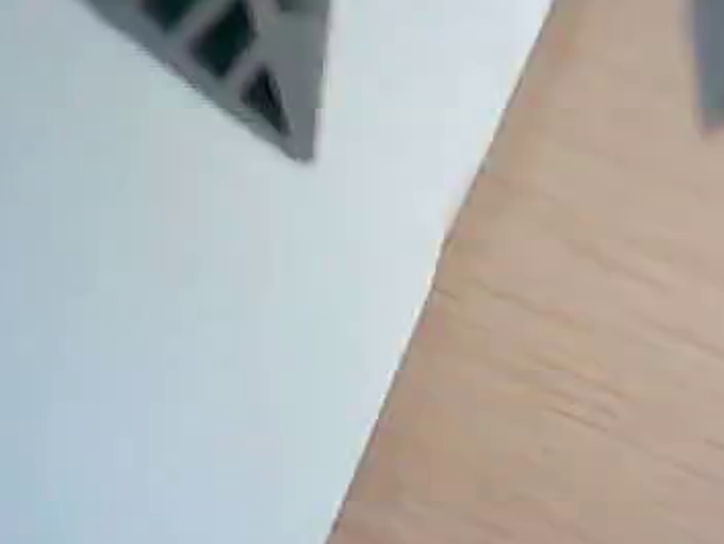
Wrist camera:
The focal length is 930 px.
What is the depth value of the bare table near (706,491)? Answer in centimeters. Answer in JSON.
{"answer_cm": 24.1}
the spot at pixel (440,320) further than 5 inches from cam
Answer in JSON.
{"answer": true}
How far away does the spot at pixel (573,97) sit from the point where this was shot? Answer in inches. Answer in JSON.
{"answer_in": 9.5}
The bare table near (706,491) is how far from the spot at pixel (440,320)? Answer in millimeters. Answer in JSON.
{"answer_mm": 82}
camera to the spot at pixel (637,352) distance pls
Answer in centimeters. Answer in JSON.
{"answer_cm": 24.2}
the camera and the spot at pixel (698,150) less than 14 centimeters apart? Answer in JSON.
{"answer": false}
